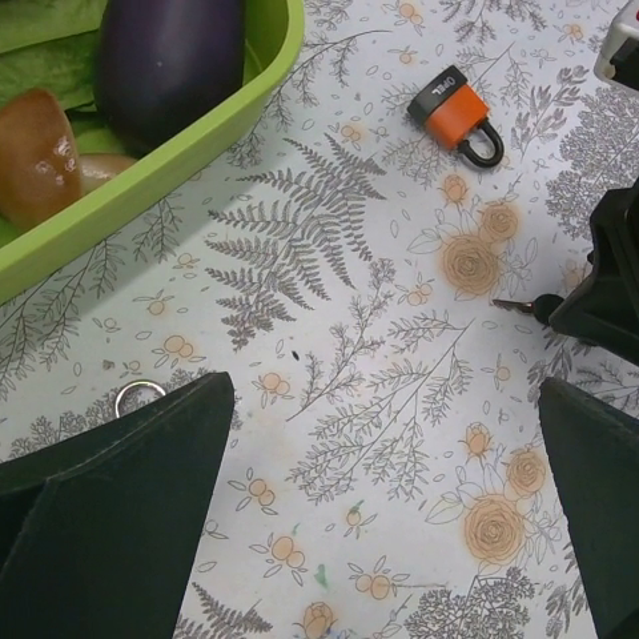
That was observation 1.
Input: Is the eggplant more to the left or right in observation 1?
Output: left
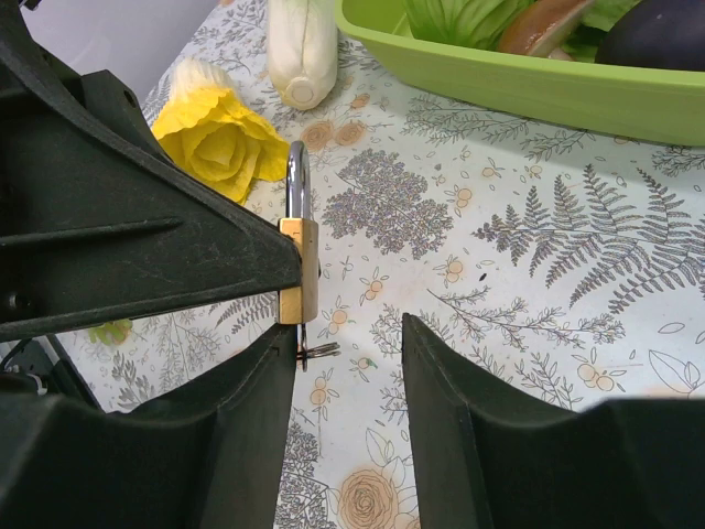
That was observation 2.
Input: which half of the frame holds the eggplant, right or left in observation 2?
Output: right
